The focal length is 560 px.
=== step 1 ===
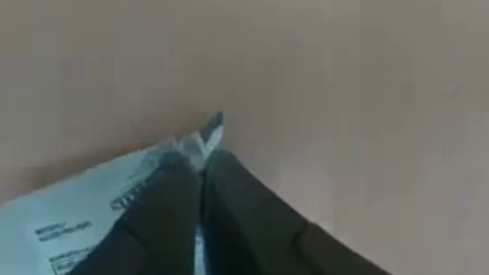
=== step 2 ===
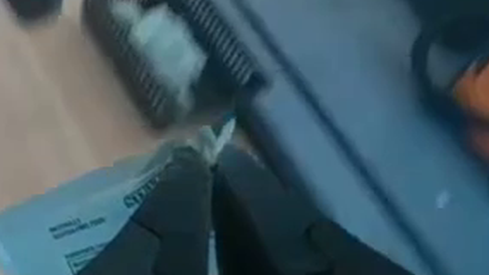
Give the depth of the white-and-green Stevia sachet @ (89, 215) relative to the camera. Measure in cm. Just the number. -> 11.0
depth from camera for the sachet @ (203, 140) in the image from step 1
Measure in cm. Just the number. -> 10.8
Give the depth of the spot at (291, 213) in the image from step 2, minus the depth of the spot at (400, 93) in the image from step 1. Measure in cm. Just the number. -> -3.0
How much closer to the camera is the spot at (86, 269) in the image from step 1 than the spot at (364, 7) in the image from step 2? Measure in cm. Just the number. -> 257.6
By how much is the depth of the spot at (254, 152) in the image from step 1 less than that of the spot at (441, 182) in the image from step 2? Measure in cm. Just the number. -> 210.4
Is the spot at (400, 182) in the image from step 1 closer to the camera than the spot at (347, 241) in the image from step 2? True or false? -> False.
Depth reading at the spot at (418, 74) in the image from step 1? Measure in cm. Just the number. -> 11.0
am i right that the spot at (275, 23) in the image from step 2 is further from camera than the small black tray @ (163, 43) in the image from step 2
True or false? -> True.
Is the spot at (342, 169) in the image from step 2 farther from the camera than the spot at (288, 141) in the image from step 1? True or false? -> True.
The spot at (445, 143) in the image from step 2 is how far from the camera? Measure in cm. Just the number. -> 237.5
